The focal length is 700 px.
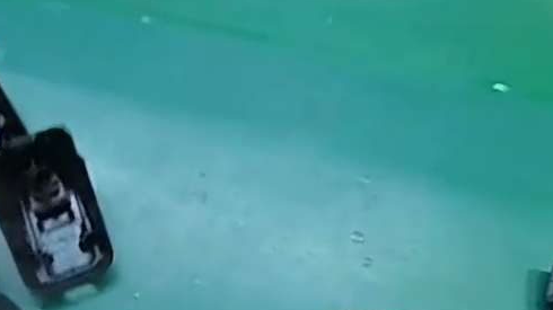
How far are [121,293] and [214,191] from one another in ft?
0.220

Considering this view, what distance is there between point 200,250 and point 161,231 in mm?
21

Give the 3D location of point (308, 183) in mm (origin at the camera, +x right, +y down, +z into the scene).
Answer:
(14, 14, 346)

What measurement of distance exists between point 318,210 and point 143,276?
0.089 metres

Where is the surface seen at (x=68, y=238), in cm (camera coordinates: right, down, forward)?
(-10.1, 4.0, 32.5)

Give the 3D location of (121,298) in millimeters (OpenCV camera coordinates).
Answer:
(-73, 67, 319)

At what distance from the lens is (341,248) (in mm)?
334

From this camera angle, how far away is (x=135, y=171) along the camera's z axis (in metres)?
0.343

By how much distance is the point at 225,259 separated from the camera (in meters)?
0.330

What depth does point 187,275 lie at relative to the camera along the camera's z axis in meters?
0.325

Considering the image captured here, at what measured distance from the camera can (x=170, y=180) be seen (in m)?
0.343

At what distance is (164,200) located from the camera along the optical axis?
33.9cm

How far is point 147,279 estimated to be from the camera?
0.323m

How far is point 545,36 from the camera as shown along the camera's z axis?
88.0cm

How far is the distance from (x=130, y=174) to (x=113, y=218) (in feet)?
0.080

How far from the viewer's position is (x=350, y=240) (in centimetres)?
33.8

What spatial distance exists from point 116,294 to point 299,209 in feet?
0.315

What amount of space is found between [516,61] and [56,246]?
70.9 cm
